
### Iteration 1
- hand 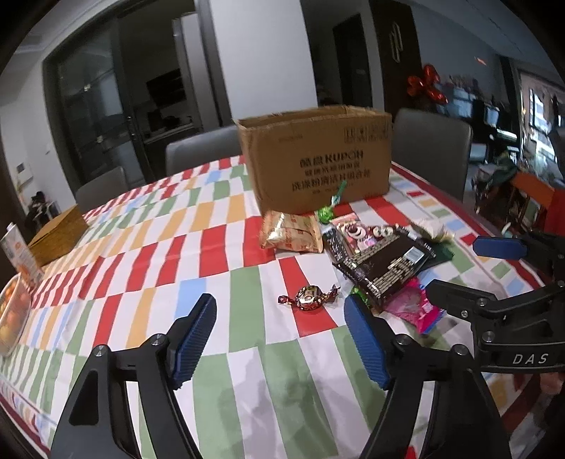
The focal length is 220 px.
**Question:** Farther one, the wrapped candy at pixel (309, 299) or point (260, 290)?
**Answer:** point (260, 290)


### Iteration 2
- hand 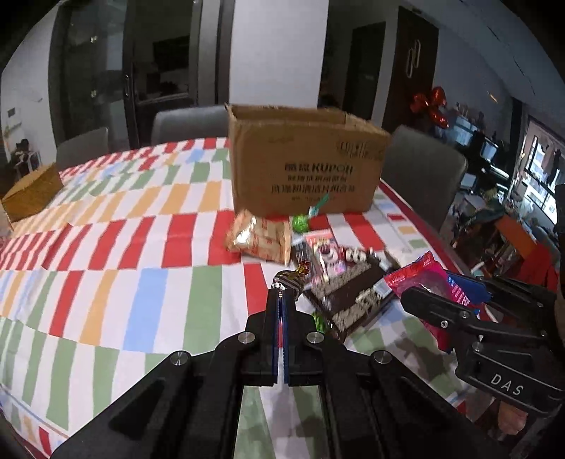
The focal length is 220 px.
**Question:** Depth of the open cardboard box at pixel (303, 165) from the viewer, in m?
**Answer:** about 0.279 m

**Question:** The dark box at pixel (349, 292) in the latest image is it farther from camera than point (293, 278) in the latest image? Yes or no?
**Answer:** yes


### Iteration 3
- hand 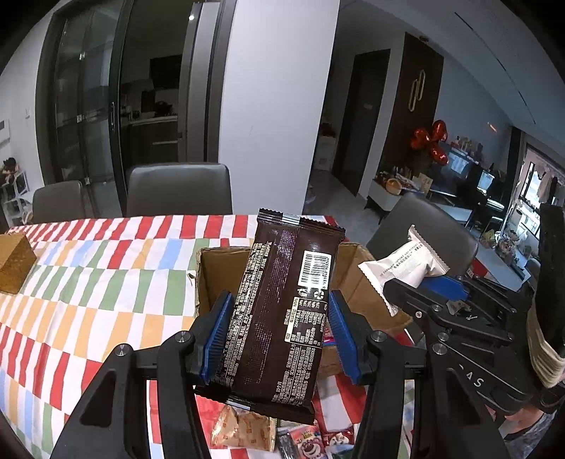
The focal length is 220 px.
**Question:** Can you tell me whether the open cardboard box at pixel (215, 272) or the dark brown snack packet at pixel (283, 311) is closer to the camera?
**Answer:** the dark brown snack packet

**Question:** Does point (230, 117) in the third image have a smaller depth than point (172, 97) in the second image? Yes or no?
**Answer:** yes

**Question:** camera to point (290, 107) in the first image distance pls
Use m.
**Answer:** about 1.293 m

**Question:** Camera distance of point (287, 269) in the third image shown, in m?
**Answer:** about 0.122 m

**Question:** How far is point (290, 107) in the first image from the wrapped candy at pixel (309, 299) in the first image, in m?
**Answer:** about 1.458 m

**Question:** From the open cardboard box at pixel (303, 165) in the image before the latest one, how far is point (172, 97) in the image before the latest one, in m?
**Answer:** about 3.396 m

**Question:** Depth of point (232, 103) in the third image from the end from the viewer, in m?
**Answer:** about 1.212 m

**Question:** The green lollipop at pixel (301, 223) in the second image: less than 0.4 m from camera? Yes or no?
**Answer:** yes

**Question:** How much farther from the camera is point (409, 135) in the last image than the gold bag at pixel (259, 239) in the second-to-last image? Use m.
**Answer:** 1.745 m

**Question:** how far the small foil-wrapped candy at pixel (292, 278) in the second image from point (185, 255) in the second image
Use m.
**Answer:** about 0.172 m

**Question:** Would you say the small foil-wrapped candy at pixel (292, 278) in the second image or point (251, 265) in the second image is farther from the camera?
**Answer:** point (251, 265) in the second image

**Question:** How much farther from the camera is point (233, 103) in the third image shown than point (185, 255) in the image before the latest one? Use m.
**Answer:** 0.775 m

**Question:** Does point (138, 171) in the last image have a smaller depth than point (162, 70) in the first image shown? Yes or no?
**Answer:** yes

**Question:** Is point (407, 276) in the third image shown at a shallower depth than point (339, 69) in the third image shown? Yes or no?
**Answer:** yes

